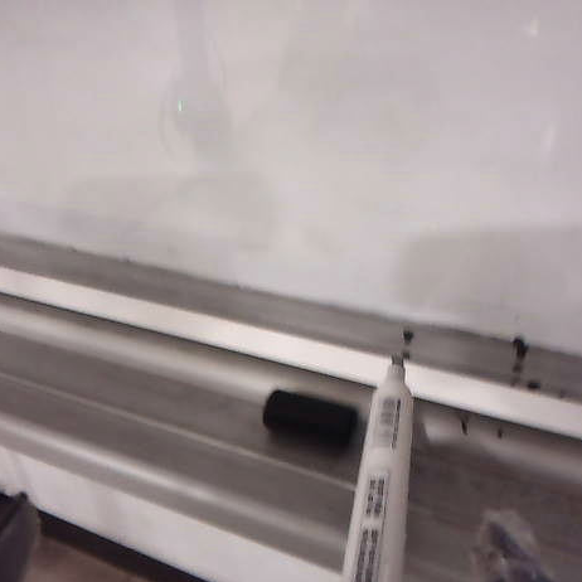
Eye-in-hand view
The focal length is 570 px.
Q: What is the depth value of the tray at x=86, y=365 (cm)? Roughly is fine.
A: Somewhere near 25 centimeters.
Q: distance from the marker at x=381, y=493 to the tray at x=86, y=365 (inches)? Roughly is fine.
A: Approximately 6 inches.
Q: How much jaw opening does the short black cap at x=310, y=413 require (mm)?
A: It's about 13 millimeters across.
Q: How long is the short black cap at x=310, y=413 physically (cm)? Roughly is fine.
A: Around 3 centimeters long.
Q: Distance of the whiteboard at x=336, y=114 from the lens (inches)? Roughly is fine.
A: The depth is 7 inches.
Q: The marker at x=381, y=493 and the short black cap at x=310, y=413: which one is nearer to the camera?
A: The nearer one is the marker.
